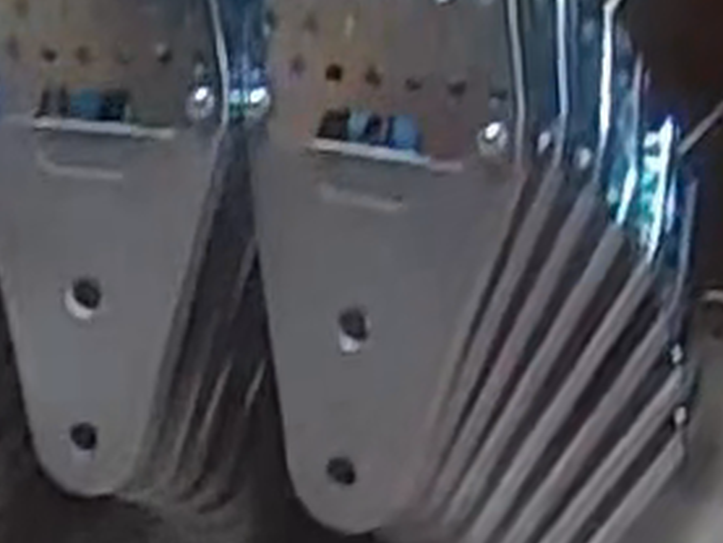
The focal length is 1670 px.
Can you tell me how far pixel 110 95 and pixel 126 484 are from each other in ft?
0.325

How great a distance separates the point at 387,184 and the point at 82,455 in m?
0.105

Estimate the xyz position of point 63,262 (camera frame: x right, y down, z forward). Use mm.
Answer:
(-73, -2, 404)

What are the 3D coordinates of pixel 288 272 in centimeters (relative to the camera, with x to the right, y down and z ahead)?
(-1.7, 0.0, 39.6)

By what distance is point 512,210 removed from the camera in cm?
37.6

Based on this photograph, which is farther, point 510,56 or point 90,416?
point 90,416

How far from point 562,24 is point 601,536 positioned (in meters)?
0.171

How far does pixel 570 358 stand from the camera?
444mm

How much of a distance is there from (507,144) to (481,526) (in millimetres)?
118

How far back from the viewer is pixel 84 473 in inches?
16.29

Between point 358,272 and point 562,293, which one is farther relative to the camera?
point 562,293

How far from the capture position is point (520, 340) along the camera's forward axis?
0.420 meters

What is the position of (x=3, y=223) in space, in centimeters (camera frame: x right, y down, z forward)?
(-8.8, -1.2, 40.6)

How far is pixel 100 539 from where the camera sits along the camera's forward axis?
1.641 ft

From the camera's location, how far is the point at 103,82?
0.395 m

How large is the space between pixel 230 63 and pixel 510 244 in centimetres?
7.7

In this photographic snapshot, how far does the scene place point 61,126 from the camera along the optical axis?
0.397 meters

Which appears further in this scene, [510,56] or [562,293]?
[562,293]

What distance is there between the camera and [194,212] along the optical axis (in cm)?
39.3

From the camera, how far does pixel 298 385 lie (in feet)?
1.314

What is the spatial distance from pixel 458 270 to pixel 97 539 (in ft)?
0.586
